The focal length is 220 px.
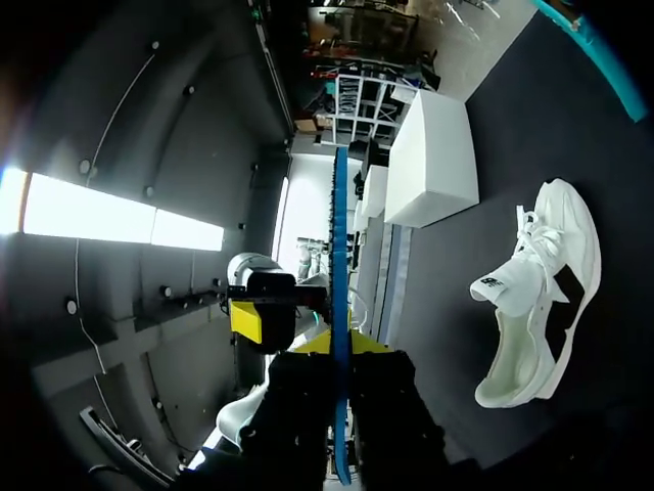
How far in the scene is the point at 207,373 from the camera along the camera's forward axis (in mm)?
3180

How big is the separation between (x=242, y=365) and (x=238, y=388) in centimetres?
67.0

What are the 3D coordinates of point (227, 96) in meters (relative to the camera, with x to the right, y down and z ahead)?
(-1.972, -2.659, 2.575)

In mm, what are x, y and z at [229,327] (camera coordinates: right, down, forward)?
(-2608, 1760, 4256)

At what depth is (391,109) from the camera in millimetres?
3503

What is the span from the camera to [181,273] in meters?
2.609

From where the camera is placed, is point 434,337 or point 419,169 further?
point 434,337

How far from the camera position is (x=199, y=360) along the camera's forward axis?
2976 millimetres

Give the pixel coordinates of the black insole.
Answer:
(339, 257)

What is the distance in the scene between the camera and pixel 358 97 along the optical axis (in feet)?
9.407

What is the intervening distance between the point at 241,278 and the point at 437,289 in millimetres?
515

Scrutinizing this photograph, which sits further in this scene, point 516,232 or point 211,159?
point 211,159

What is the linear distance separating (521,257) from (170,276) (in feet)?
11.382

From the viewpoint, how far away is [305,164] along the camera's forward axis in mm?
4814

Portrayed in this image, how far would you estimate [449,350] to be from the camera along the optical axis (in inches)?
17.44

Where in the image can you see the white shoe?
(542, 297)

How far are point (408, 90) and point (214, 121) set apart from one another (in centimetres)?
309.0

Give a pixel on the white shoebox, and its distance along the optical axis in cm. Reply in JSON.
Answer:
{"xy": [435, 165], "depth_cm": 39.6}

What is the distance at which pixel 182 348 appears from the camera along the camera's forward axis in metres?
2.508

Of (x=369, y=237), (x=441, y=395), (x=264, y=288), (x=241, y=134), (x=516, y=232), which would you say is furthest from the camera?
(x=241, y=134)
